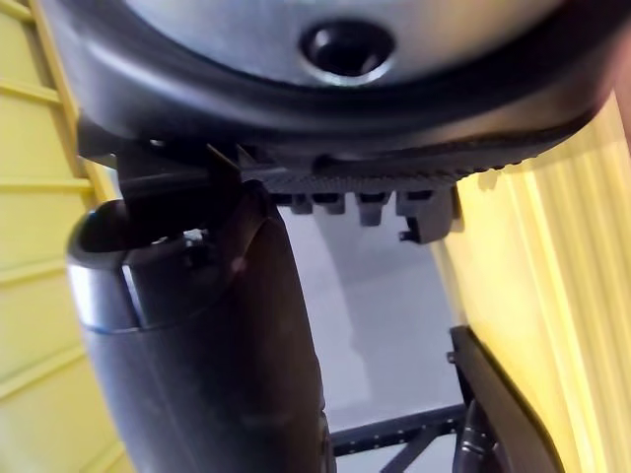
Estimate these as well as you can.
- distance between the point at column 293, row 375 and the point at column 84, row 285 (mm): 49
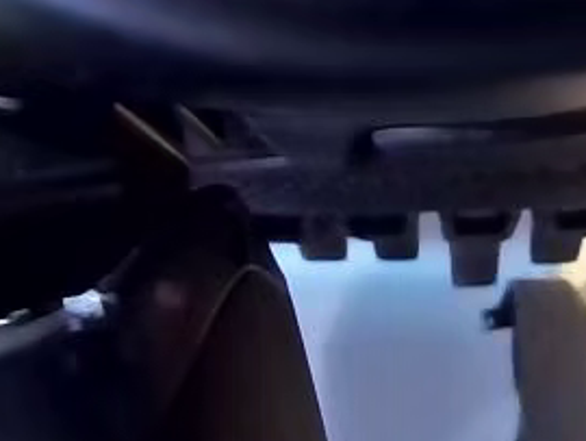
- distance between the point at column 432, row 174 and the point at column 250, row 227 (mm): 22
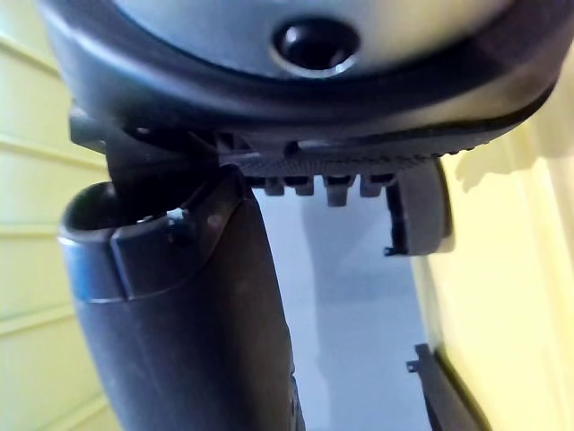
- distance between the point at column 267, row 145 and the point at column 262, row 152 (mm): 6
